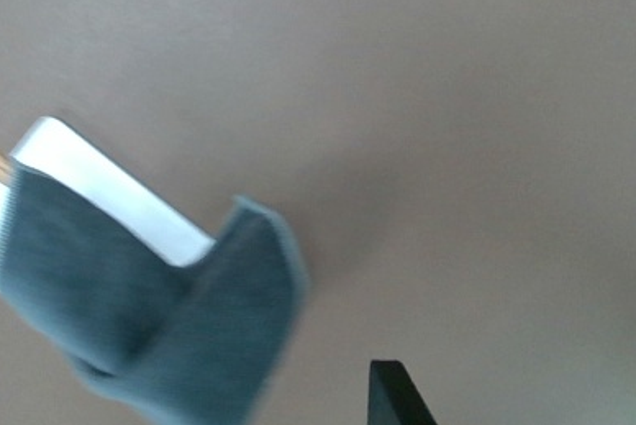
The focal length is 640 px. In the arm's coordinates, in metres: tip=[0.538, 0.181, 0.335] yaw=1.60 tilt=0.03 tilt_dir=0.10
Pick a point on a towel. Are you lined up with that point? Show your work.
Towel: at (181, 343)
Going straight down, the gripper lands at: (210, 156)
Offset right in the picture ≈ -0.019 m
Offset up in the picture ≈ -0.095 m
Picture right, in the arm's axes = (cos(yaw), sin(yaw)) = (cos(1.60), sin(1.60)) = (-0.029, 1.000)
Picture up, in the arm's axes = (-sin(yaw), cos(yaw)) = (-1.000, -0.029)
Move = offset right × picture right + offset up × picture up = -0.019 × (-0.029, 1.000) + (-0.095) × (-1.000, -0.029) = (0.096, -0.016) m
Target = tip + move = (0.538, 0.181) + (0.096, -0.016) = (0.634, 0.165) m
Length of the move = √(0.096² + (-0.016)²) = 0.097 m
Lined up (within 0.02 m)? 0.097 ≥ 0.02, so no
